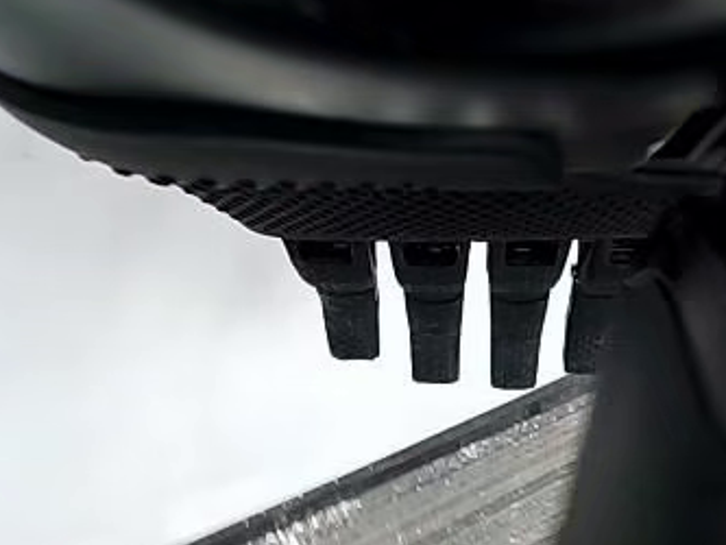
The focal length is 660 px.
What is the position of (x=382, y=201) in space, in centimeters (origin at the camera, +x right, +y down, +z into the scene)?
(0.2, -0.8, 7.8)

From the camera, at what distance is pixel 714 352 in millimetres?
57

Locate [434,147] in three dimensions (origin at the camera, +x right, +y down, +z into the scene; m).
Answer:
(0.007, -0.012, 0.064)

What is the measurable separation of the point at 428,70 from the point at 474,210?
21mm

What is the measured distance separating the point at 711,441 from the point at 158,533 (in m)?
0.522

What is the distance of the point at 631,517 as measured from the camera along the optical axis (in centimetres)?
6.5

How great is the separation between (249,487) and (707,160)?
50.5 centimetres

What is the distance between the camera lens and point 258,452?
49.1cm

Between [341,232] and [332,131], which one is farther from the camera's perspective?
[341,232]

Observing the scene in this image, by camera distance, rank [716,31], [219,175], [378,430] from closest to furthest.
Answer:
[716,31] < [219,175] < [378,430]

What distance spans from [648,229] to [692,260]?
1.1cm

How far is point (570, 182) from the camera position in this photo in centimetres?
6.7

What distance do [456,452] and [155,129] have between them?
544mm

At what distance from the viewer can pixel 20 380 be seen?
0.366 m

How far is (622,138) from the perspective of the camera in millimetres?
61

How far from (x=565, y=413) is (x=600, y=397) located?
56.6cm

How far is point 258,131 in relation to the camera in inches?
2.62

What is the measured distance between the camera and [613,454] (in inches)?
2.65

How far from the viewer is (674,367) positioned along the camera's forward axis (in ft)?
0.197

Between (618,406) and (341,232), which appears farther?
(341,232)

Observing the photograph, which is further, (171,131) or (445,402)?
(445,402)

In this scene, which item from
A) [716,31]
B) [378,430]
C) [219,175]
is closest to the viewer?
[716,31]

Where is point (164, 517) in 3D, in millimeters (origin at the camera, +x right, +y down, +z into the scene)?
(-146, 183, 500)
